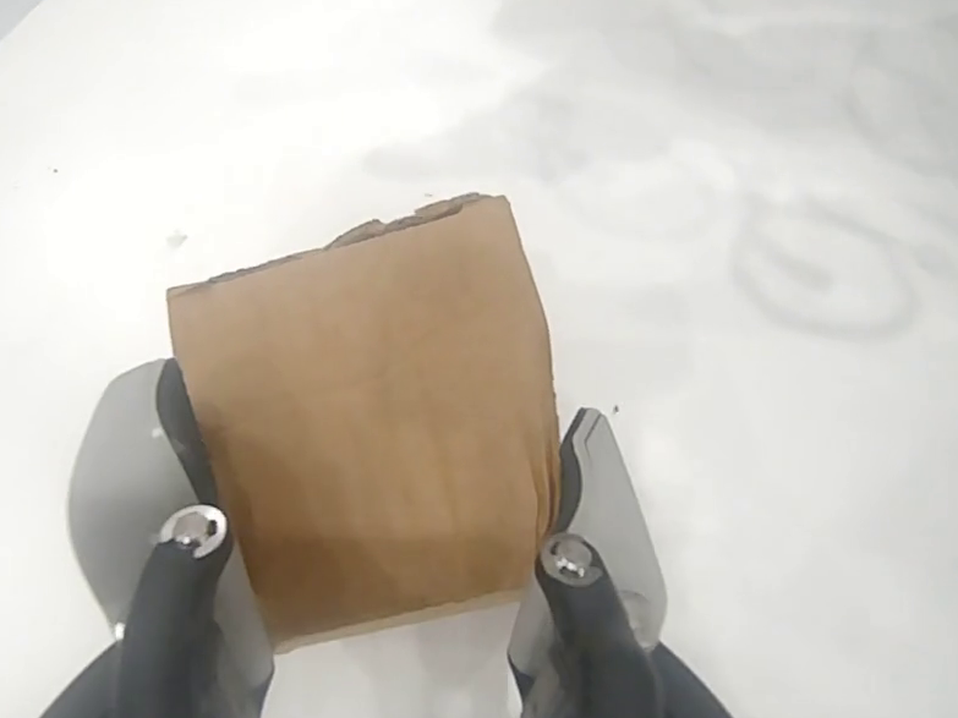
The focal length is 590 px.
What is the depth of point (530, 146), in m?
0.237
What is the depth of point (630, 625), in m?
0.088
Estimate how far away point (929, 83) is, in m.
0.215
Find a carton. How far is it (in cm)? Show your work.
Pixel: (373, 421)
Edges: (331, 243), (444, 610)
Size in the image = √((444 - 331)² + (610 - 243)²) = 384 px
Real size ≈ 7.8 cm
Depth = focal length × real size / size in the image = 590 × 7.8 / 384 = 12.0 cm
